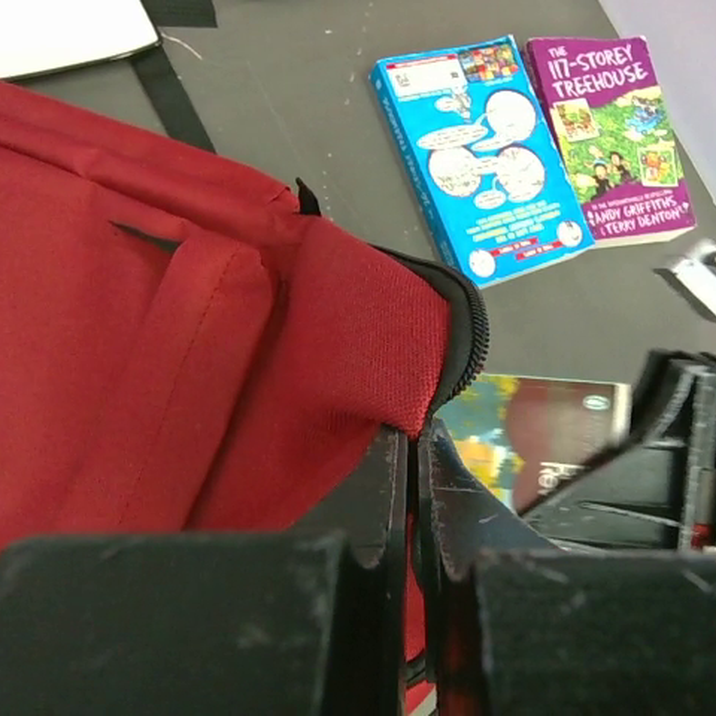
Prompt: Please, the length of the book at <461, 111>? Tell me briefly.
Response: Maybe 7.8 in.

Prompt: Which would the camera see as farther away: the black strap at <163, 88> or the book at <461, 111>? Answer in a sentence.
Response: My answer is the book.

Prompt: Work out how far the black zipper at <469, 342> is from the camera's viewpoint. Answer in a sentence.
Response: It's 5.6 in away.

